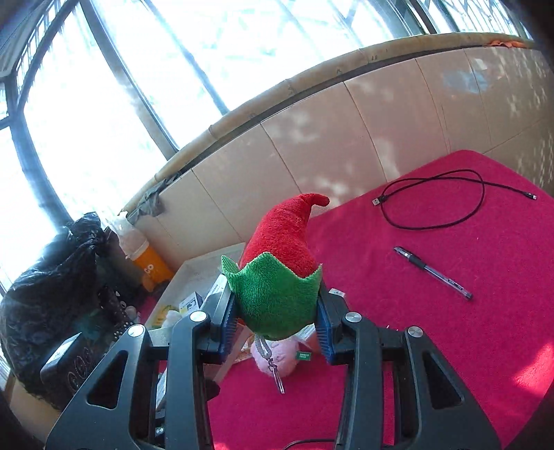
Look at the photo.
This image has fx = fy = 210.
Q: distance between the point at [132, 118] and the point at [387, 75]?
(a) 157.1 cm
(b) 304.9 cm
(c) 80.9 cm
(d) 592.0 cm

(c) 80.9 cm

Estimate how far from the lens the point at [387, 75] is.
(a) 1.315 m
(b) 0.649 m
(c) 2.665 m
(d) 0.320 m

(d) 0.320 m

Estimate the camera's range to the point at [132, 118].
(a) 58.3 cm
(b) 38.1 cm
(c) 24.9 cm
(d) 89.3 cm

(a) 58.3 cm

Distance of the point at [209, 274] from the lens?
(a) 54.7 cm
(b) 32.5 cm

(a) 54.7 cm

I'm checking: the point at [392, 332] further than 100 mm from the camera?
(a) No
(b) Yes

(a) No

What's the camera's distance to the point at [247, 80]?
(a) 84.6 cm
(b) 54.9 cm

(b) 54.9 cm

